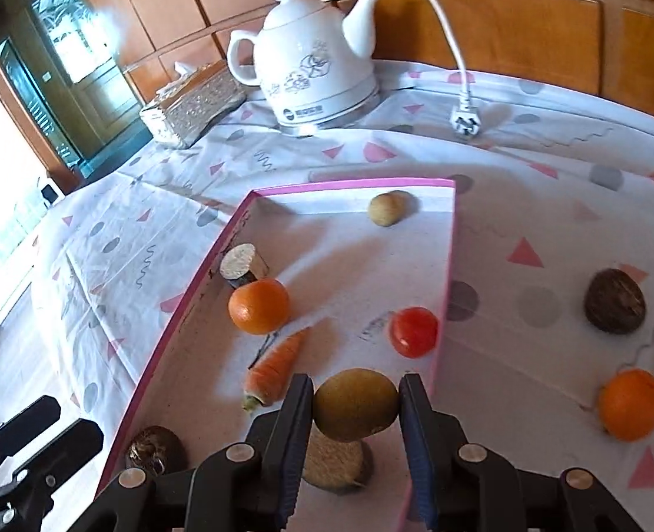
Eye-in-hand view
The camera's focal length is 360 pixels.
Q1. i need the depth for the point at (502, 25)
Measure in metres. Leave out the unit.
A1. 0.317

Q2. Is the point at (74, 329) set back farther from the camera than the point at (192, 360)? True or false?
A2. true

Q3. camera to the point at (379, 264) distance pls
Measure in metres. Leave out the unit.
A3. 0.257

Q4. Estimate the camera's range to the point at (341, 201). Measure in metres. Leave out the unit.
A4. 0.301

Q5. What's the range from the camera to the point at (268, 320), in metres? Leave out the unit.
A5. 0.227

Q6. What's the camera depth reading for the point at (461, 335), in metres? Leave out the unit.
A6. 0.204

